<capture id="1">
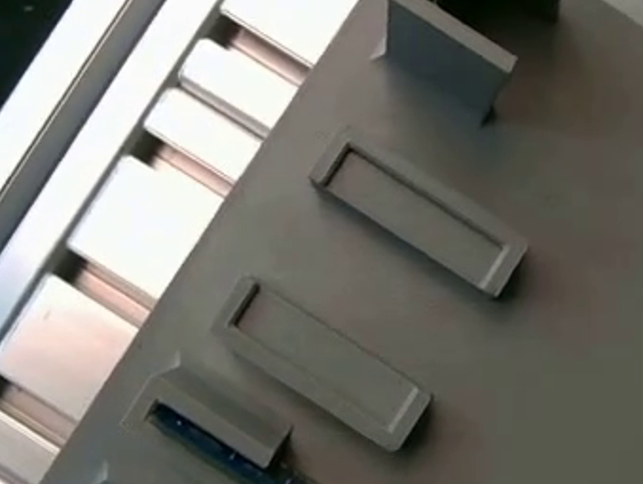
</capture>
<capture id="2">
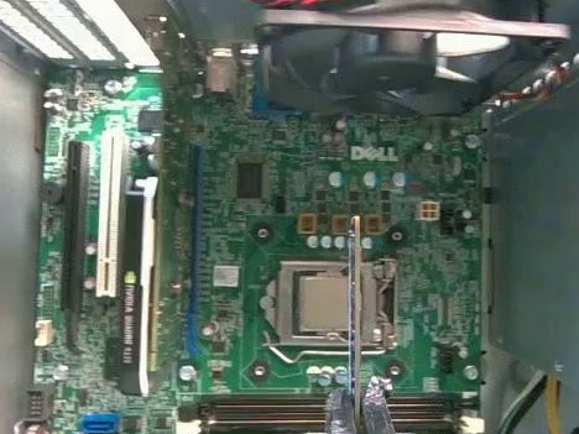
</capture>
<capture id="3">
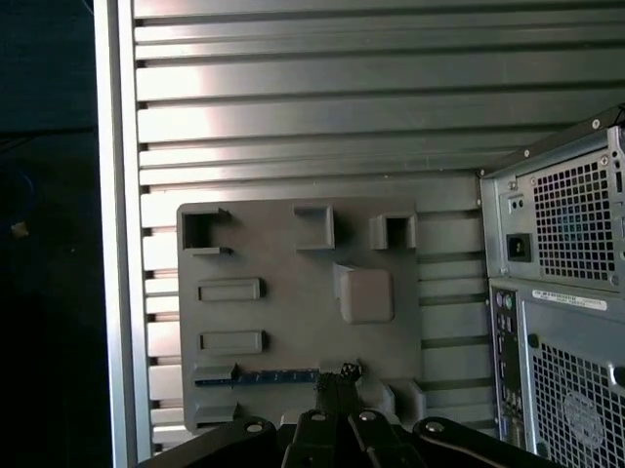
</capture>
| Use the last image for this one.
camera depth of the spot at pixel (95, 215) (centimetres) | 113.8 |
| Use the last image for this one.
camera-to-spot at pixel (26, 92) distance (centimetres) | 115.6 |
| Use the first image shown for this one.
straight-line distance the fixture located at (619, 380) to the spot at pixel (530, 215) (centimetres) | 5.1 |
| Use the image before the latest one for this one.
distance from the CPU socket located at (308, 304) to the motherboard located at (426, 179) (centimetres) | 9.7 |
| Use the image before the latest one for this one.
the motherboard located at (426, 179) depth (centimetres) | 27.6 |
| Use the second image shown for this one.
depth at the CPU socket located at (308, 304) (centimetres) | 26.6 |
